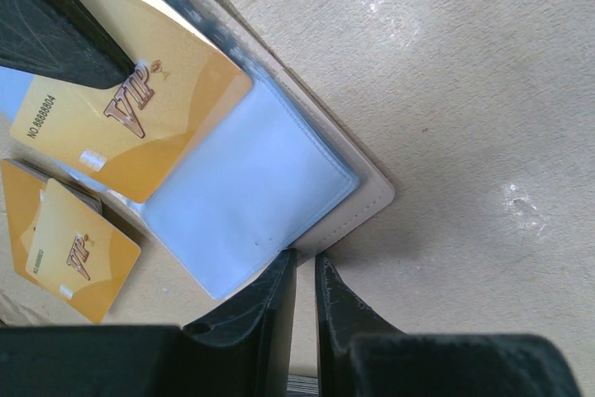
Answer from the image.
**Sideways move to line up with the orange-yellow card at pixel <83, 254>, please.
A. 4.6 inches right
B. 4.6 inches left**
B

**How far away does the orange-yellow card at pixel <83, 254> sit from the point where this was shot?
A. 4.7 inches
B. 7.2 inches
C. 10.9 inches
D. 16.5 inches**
B

